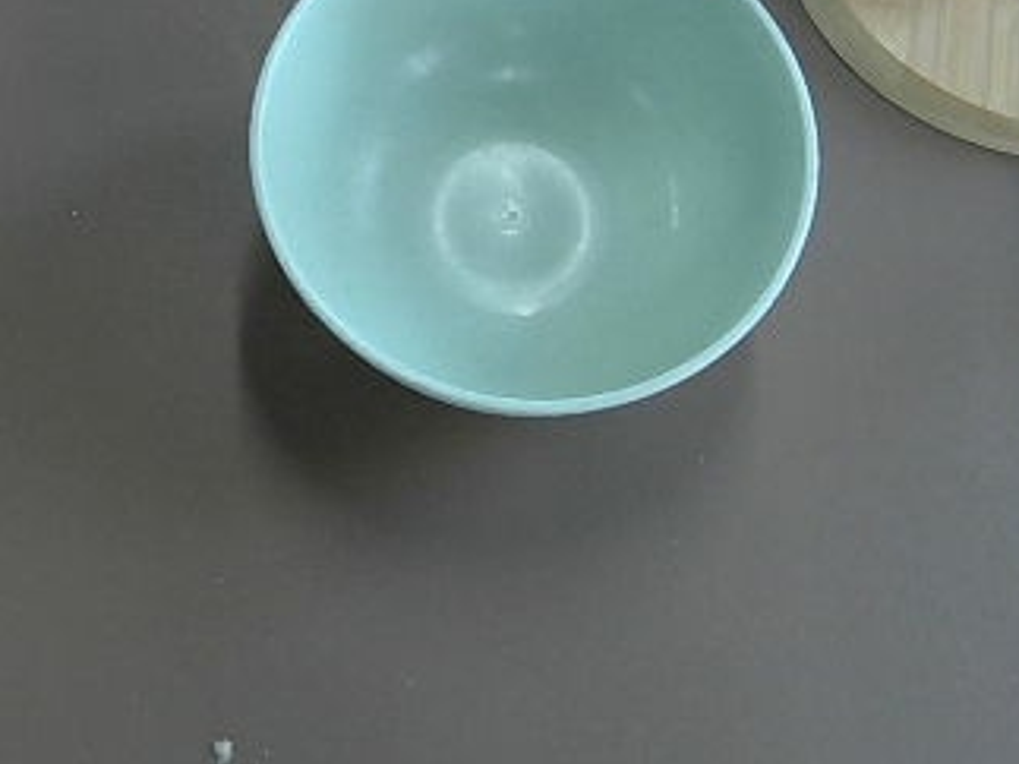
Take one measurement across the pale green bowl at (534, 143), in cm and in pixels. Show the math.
True size ≈ 13.3 cm
Opposite edges: (250, 154), (815, 154)
Apparent size = 815 - 250 = 565 px
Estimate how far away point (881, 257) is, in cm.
39.5
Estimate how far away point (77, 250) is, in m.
0.399
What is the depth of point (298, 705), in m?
0.359
